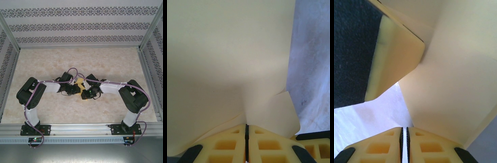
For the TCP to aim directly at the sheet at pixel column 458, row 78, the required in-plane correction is 2.9 cm to the right and 4.3 cm up.
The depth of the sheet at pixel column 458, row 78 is 7.3 cm.
